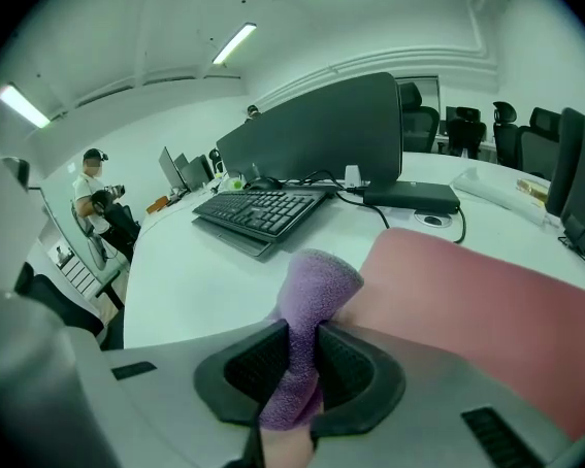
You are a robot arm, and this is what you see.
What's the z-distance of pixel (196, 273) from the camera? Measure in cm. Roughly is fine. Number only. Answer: 25
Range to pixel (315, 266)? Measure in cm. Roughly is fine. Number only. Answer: 10
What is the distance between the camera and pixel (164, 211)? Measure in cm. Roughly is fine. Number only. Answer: 99
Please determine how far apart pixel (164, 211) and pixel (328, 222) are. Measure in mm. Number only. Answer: 1254
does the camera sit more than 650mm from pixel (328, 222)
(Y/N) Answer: N
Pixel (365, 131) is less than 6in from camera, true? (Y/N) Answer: N
